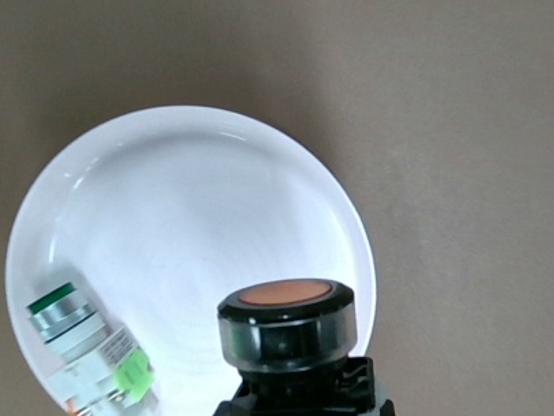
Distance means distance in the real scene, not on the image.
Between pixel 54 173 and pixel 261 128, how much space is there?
0.101m

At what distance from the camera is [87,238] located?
0.286m

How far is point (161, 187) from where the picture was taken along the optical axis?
27.9cm

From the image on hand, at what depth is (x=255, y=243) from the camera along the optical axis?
0.278 meters

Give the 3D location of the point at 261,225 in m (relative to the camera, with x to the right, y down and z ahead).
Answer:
(-0.007, 0.009, 0.276)

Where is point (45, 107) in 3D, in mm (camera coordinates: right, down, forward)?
(-114, -50, 282)

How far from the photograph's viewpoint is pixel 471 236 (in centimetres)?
26.9

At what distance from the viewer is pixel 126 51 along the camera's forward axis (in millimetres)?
275

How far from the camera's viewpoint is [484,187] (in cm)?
26.5

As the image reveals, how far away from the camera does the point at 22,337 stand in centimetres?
27.6

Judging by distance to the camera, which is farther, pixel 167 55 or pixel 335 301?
pixel 167 55

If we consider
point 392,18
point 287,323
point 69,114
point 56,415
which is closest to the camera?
point 287,323

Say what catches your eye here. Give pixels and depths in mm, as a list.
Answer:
- orange switch (287, 331): 122 mm

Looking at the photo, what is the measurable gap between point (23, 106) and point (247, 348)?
21.4cm

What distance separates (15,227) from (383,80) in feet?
0.633

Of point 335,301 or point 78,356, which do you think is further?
point 78,356

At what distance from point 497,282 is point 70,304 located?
0.217 meters

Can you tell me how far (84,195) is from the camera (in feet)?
0.922
